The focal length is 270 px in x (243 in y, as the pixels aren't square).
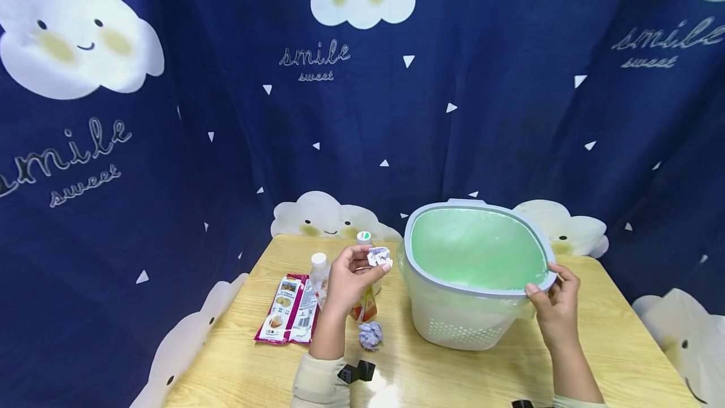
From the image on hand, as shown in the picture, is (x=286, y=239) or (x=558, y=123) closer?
(x=558, y=123)

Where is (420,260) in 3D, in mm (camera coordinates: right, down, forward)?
(142, 147, 631)

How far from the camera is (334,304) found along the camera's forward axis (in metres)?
0.394

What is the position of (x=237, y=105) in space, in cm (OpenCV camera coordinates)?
(-28.8, -25.9, 64.2)

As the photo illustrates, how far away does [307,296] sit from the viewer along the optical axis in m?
0.729

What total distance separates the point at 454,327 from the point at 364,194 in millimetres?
413

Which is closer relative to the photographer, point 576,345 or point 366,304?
point 576,345

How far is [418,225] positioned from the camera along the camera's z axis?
60.2 cm

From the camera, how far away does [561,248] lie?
2.582 feet

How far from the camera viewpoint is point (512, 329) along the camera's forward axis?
0.608m

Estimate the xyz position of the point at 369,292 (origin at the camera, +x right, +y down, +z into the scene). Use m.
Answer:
(0.022, 0.218, 0.598)

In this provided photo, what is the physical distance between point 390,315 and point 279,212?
1.598ft

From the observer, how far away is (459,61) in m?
0.510

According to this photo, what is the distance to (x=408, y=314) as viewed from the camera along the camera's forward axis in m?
0.663

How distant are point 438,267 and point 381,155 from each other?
32.7cm

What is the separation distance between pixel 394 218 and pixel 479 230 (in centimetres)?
27.3

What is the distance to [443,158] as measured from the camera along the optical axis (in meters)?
0.648

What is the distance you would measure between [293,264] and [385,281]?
0.280m

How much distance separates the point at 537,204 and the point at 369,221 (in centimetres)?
45.1

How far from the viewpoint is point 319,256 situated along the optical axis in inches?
22.01

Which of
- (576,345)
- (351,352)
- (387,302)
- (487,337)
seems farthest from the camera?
(387,302)

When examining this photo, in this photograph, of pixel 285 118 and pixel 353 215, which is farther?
pixel 353 215

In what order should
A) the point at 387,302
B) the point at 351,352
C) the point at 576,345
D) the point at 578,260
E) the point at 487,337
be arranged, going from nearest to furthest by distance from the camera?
the point at 576,345 → the point at 487,337 → the point at 351,352 → the point at 387,302 → the point at 578,260
